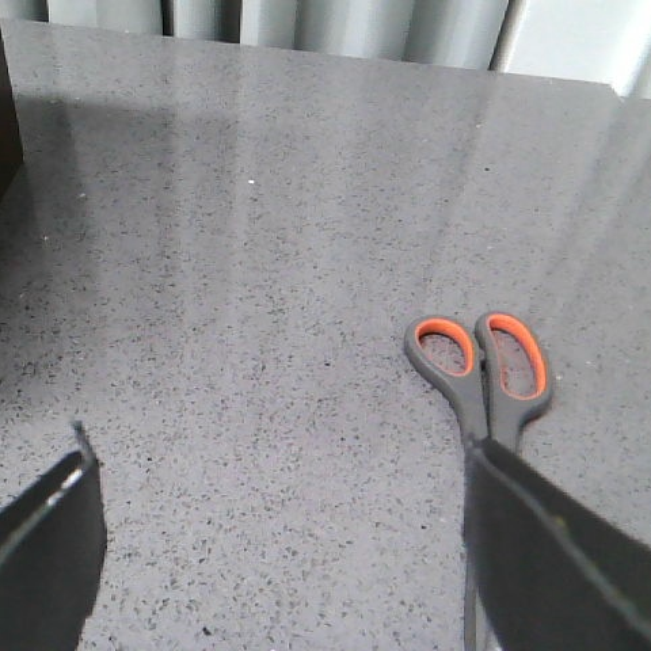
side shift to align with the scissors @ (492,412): Right by 0.107 m
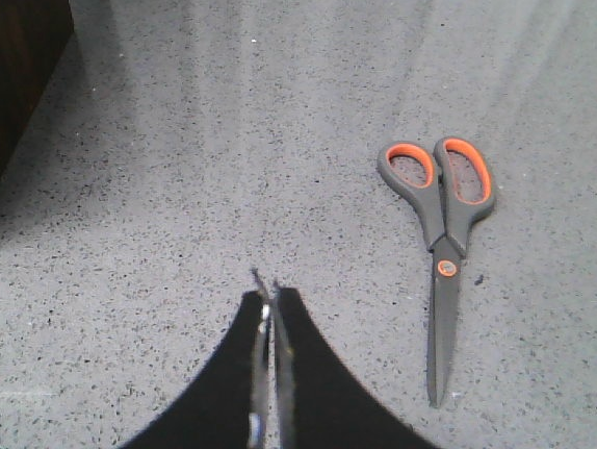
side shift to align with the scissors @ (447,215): Right by 0.117 m
